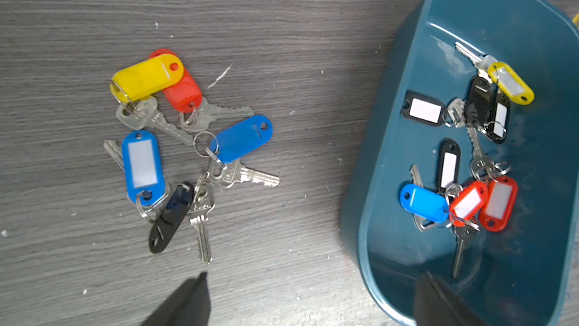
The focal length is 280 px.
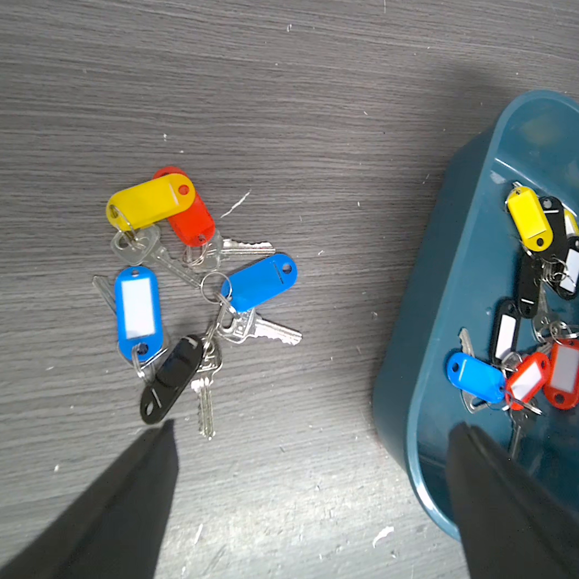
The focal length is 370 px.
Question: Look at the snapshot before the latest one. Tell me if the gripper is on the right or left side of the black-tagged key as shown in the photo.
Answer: Right.

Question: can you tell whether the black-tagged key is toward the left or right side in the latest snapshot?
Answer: Left.

